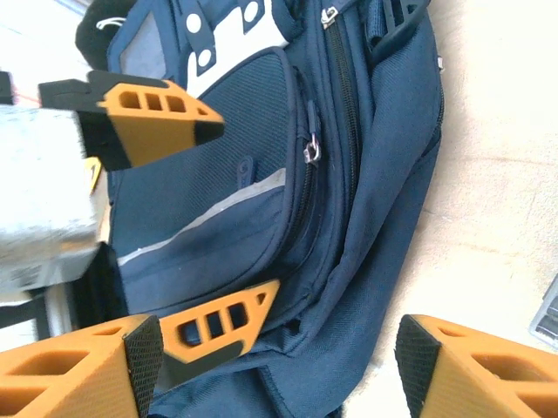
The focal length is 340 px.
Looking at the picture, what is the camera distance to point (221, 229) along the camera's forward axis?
20.3 centimetres

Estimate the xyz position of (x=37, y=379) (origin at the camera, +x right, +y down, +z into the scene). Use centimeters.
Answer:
(-4.3, 3.1, 6.0)

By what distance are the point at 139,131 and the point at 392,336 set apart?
0.167 m

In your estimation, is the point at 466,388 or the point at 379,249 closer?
the point at 466,388

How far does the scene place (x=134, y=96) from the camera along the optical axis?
157 mm

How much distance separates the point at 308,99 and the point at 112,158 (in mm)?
105

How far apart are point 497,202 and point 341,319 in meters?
0.096

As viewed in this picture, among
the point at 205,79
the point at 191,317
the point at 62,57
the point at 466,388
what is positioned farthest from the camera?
the point at 62,57

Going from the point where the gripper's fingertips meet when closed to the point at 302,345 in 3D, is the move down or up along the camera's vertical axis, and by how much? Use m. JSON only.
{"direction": "down", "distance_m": 0.031}

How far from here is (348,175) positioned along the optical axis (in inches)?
6.73

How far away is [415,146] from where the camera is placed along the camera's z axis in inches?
6.42

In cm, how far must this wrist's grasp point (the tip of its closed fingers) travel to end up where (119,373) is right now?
4.2

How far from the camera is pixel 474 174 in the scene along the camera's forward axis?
0.568 feet

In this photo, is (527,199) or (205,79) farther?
(205,79)

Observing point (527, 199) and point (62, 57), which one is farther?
point (62, 57)

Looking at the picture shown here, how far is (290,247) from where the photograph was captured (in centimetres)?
17.4

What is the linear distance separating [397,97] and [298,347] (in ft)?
0.432

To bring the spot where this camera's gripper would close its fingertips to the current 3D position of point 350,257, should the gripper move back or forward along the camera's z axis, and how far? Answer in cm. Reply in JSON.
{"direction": "forward", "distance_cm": 6.3}

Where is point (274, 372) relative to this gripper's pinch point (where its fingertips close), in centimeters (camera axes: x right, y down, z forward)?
(-0.5, 6.0, 10.3)

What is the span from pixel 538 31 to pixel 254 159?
158 millimetres

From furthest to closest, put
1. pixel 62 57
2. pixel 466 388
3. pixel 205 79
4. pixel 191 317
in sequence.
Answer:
pixel 62 57, pixel 205 79, pixel 191 317, pixel 466 388

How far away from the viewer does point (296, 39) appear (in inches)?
8.46

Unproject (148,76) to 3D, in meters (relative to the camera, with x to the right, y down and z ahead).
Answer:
(-0.137, -0.137, 0.351)

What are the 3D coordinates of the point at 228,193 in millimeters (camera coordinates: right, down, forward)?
(-31, -9, 206)

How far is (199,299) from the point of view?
0.199m

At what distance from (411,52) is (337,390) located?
18.0 centimetres

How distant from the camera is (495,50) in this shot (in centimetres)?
17.9
